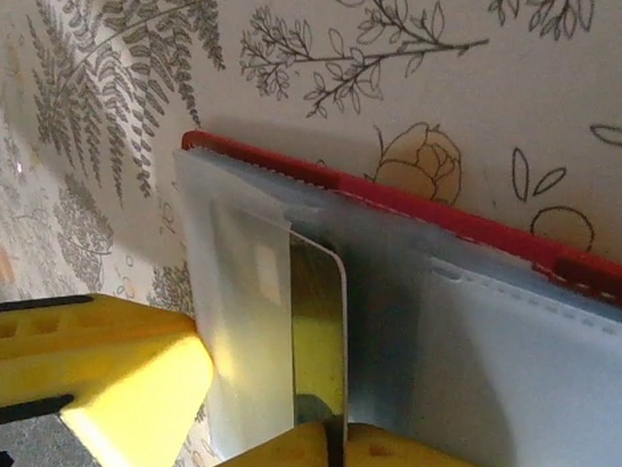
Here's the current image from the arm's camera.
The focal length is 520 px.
- Distance from camera to the surface at (536,305): does it exceed 2 in?
- yep
- What's the camera depth reading for the surface at (126,246) in inches?
- approximately 7.7 in
- distance from camera to the surface at (285,434) in inches?
- approximately 3.3 in
- Tell me the distance between the camera and the surface at (93,354). (Unit: inches)
- approximately 4.9 in
- Can you measure the surface at (387,220) to the surface at (93,354) in inches?
- approximately 3.2 in
